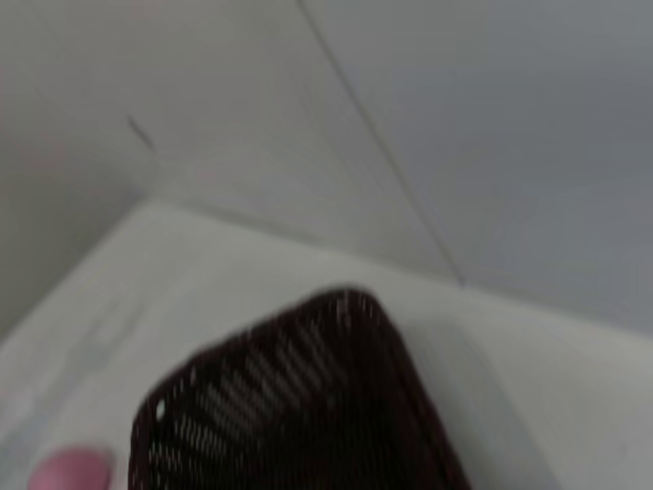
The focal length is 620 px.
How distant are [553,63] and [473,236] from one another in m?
0.180

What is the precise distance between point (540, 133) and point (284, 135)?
23.0cm

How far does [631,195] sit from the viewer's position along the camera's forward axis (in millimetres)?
314

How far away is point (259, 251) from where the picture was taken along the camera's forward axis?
0.701 meters

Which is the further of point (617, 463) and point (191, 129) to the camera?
point (191, 129)

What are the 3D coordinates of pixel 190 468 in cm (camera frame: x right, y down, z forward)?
(-11.0, 17.1, 48.1)

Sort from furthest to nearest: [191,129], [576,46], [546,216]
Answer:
[191,129]
[546,216]
[576,46]

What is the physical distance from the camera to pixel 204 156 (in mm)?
636

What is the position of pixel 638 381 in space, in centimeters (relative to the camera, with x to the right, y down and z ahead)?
(19.9, 8.8, 40.7)

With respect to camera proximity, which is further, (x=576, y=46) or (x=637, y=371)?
(x=637, y=371)

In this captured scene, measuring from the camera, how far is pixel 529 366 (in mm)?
452

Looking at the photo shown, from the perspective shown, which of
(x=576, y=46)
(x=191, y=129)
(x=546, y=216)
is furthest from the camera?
(x=191, y=129)

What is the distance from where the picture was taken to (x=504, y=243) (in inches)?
16.81

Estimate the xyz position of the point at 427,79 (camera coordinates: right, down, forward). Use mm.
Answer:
(51, -92, 341)

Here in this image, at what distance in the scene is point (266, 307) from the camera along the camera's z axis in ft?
2.078

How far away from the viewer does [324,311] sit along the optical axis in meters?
0.476

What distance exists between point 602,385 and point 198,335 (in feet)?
1.320

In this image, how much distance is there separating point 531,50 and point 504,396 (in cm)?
25.9

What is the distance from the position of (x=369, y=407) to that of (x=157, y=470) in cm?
16.4

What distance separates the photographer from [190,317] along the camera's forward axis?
0.683 metres

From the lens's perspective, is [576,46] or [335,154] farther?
[335,154]

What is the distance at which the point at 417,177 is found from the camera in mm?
424

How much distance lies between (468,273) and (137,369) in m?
0.381
